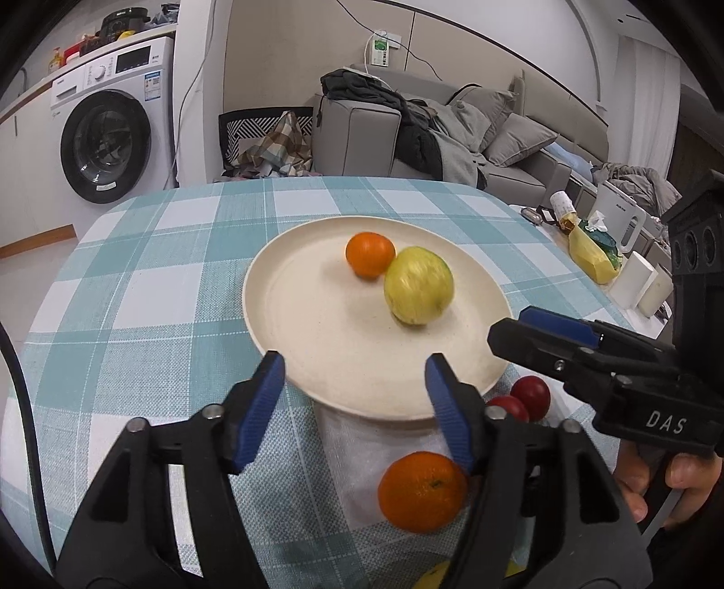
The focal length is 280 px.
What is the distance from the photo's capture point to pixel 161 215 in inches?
11.07

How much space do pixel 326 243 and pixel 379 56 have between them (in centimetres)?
154.7

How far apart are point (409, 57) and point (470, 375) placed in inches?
70.38

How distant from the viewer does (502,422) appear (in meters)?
0.066

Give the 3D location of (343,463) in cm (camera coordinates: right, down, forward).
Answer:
(-0.6, 9.3, 12.3)

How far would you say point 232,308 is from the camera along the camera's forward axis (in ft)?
0.631

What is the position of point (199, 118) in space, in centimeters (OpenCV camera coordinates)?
(-58.8, -62.3, 79.6)

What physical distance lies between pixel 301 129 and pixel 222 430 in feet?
5.322

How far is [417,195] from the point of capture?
1.327 ft

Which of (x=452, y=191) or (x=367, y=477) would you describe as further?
(x=452, y=191)

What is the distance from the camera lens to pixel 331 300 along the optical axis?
0.207 metres

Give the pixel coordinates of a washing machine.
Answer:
(109, 135)

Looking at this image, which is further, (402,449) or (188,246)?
(188,246)

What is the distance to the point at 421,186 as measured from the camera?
440 mm

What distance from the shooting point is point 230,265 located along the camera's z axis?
0.749 feet

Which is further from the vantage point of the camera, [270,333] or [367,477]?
[270,333]

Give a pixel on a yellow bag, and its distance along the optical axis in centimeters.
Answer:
(593, 253), 46.5 centimeters

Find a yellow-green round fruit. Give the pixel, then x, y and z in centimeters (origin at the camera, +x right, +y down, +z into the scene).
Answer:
(419, 284), at (4.0, 0.1, 17.2)

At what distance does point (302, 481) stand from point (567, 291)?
34.4 cm

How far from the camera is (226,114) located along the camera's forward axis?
1156mm

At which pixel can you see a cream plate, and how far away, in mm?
[316, 345], 174 mm
